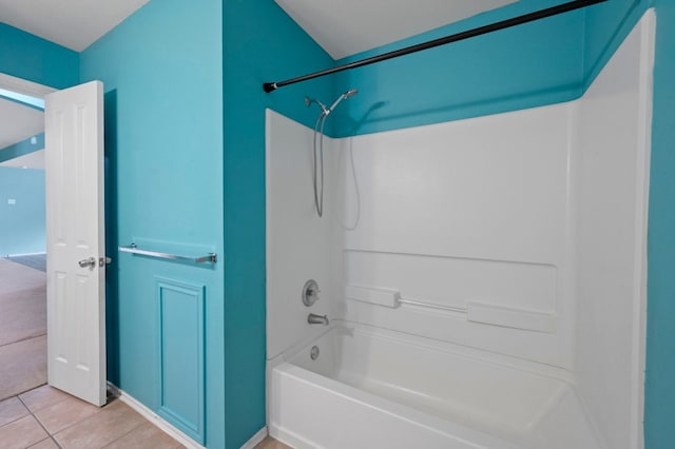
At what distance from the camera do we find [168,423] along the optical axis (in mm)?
1546

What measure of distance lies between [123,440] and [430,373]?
172cm

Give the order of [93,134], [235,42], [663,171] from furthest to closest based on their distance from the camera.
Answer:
[93,134]
[235,42]
[663,171]

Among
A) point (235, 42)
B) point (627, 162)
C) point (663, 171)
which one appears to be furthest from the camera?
point (235, 42)

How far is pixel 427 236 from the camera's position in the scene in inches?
70.1

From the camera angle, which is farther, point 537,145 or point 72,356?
point 72,356

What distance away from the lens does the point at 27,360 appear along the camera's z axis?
2217mm

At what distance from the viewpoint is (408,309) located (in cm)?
186

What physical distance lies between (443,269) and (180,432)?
5.60 feet

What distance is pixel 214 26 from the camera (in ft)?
4.29

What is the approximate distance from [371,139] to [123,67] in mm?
1590

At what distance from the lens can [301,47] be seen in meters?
1.77

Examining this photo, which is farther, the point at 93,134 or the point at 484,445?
the point at 93,134

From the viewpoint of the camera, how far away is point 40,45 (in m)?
1.83

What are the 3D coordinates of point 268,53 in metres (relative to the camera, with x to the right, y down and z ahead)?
(-0.37, -0.93, 1.53)

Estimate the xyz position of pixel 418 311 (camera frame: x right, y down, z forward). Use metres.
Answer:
(0.52, 0.56, 1.83)

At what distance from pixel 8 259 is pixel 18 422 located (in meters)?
7.69

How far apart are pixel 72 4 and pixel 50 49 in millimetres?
538

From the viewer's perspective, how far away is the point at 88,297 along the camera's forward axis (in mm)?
1733

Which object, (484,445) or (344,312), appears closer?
(484,445)

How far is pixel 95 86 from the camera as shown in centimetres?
168

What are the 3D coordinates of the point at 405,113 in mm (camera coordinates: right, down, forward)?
(447, -732, 1861)

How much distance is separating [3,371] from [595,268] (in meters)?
3.74
